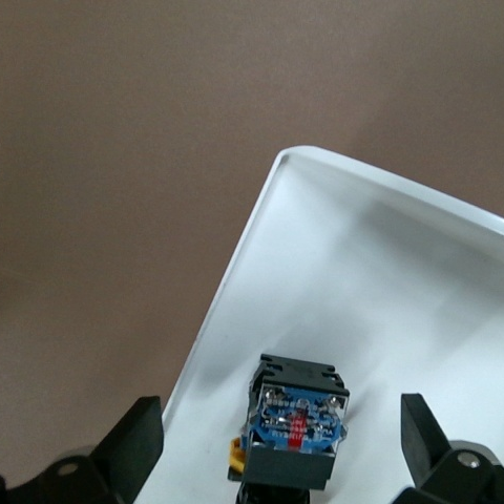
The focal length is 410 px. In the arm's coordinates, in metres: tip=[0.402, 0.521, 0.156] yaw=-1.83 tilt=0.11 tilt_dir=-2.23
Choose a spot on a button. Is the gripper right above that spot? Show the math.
Button: at (297, 419)
Where the gripper would land: (281, 401)
Gap right in the image ≈ 0.005 m
Gap up in the image ≈ 0.004 m
Image right, in the arm's axes = (cos(yaw), sin(yaw)) = (cos(-1.83), sin(-1.83)) = (-0.256, -0.967)
Image up, in the arm's axes = (-sin(yaw), cos(yaw)) = (0.967, -0.256)
Move = gap right × image right + gap up × image up = 0.005 × (-0.256, -0.967) + 0.004 × (0.967, -0.256) = (0.003, -0.006) m
Target = tip + move = (0.402, 0.521) + (0.003, -0.006) = (0.405, 0.515) m
Distance to move = √(0.003² + (-0.006)²) = 0.007 m
Lined up (within 0.02 m)? 0.007 < 0.02, so yes
